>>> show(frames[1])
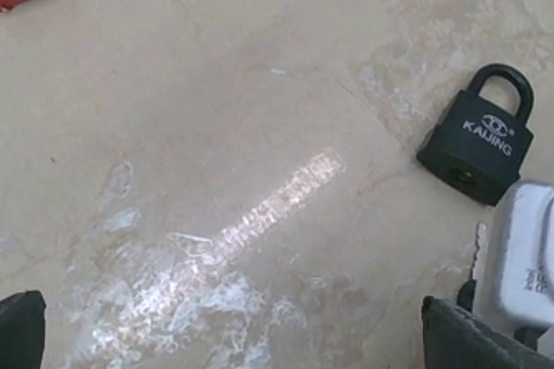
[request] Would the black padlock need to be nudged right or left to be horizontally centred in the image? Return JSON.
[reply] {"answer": "left"}
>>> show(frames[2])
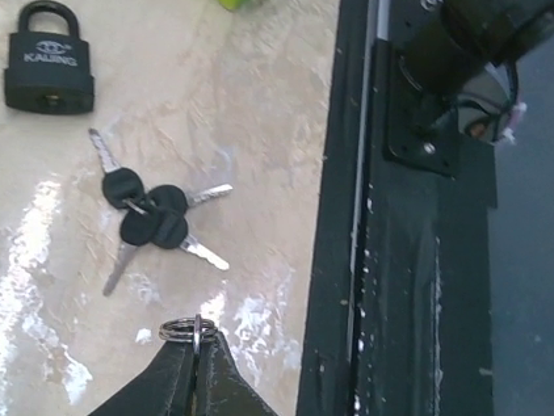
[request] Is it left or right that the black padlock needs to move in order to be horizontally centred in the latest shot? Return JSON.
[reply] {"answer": "right"}
